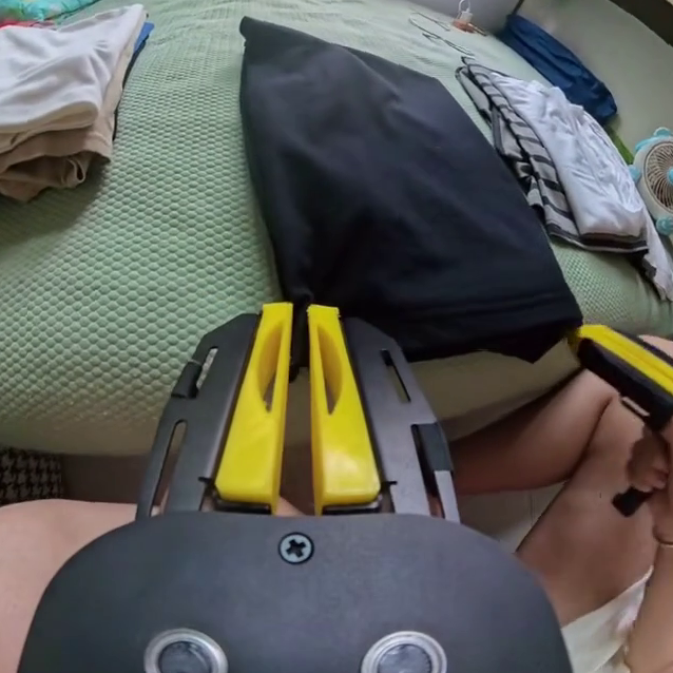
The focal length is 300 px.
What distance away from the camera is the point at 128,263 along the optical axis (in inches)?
7.21

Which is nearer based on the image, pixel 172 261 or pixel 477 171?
pixel 172 261

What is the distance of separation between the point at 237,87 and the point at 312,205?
0.659 feet

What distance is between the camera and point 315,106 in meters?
0.257

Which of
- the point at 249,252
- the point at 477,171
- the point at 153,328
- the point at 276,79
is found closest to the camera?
the point at 153,328

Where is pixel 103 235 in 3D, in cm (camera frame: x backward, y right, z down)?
(-18.0, -18.4, -7.9)

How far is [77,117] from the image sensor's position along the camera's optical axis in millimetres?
131

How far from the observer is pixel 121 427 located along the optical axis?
182mm

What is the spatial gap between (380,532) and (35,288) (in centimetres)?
27.1

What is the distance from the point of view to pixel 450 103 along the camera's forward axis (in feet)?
1.113

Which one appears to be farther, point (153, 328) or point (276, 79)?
point (276, 79)

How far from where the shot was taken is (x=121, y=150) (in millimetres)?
194

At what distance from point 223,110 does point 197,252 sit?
0.174 m

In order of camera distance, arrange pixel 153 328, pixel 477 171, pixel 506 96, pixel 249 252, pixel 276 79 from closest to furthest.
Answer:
1. pixel 153 328
2. pixel 249 252
3. pixel 276 79
4. pixel 477 171
5. pixel 506 96

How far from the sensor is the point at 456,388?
0.876 ft

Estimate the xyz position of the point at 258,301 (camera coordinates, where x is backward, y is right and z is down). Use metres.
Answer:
(-0.209, -0.056, -0.026)

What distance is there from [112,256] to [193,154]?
0.121 meters

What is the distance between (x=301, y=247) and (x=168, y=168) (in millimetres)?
145

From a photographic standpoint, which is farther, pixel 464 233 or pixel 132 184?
pixel 464 233

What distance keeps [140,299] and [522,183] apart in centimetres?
47.3

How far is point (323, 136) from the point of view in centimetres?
24.8

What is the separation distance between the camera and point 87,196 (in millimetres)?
180

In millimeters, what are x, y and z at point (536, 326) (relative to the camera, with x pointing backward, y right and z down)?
(-259, 199, -8)
